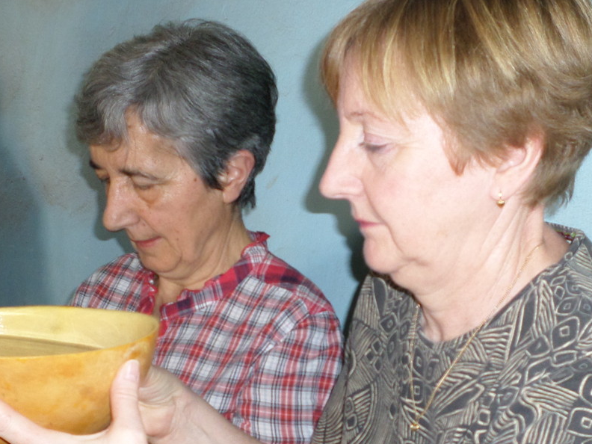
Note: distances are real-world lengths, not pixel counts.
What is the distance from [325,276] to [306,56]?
1.35 ft

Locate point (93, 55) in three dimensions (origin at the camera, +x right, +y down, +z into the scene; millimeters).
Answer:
(-496, -402, 2094)

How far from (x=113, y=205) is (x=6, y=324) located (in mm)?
553

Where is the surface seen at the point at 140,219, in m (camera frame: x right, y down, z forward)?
(-0.26, 0.00, 1.42)

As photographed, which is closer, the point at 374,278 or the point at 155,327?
the point at 155,327

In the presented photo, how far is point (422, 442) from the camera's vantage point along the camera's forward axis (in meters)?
0.95

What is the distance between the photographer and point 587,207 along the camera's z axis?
121 centimetres

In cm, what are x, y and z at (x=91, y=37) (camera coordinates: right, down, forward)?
(-50, -45, 210)

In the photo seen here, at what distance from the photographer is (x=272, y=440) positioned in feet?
4.06

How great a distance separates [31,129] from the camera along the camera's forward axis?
2289mm

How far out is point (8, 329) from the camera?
2.93 feet

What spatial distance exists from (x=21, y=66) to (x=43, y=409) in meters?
1.82

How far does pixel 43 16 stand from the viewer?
2248mm

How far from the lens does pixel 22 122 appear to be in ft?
7.62

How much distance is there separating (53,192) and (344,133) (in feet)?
4.67

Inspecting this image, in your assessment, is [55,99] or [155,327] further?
[55,99]

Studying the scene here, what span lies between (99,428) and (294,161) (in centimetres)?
97

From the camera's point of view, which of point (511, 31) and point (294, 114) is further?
point (294, 114)

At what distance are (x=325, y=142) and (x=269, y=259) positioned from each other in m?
0.28

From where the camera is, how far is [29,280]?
2302 mm

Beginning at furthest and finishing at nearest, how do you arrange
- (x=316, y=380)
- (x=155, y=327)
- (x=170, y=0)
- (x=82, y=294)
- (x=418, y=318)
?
(x=170, y=0), (x=82, y=294), (x=316, y=380), (x=418, y=318), (x=155, y=327)

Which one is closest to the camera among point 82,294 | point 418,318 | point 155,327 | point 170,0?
point 155,327

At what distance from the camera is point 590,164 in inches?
47.2
